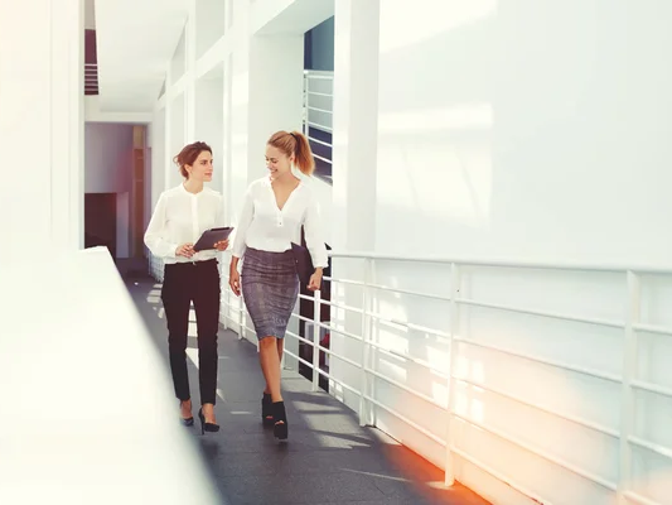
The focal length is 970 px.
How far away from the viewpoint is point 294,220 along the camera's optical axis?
3.70 m

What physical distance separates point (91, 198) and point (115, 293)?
71.4 feet

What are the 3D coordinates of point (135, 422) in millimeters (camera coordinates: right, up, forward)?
(-221, -187, 1070)

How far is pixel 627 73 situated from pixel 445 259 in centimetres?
100

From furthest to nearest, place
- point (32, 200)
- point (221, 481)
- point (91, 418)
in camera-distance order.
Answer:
1. point (221, 481)
2. point (32, 200)
3. point (91, 418)

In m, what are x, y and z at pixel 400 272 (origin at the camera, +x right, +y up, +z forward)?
(0.26, -0.08, 3.89)

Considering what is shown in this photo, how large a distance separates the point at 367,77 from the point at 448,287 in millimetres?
1621

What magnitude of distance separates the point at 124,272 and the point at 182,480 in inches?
642

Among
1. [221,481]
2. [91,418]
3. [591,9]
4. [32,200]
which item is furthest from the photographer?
[221,481]

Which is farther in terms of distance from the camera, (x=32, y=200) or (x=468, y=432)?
(x=468, y=432)

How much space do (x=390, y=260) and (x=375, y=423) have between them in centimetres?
68

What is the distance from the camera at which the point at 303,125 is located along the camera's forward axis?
7.93 meters

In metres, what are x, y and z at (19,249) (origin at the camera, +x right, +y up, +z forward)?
(-0.64, 0.01, 1.96)

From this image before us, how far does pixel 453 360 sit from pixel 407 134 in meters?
1.08

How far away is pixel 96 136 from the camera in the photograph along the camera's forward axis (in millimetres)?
21205

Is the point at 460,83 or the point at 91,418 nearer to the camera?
the point at 91,418

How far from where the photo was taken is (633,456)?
2232 mm

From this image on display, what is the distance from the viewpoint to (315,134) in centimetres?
956

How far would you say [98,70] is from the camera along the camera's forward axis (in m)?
15.1

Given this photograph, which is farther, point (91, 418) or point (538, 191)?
point (538, 191)

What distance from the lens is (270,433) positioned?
3.78m

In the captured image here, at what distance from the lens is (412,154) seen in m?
3.79

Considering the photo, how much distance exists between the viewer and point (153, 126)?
17.8 m
